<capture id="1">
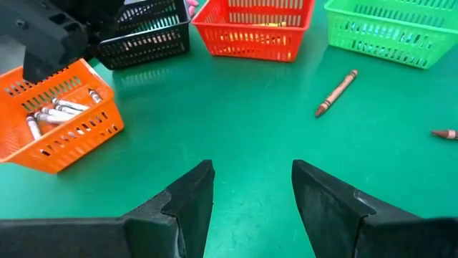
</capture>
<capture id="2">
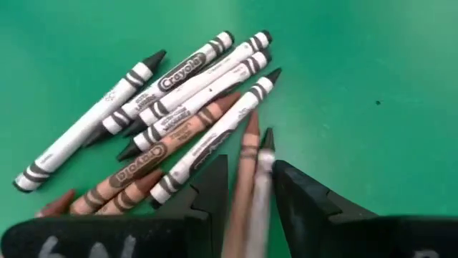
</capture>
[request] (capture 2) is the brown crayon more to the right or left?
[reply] Left
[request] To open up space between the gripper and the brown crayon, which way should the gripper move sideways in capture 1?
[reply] Left
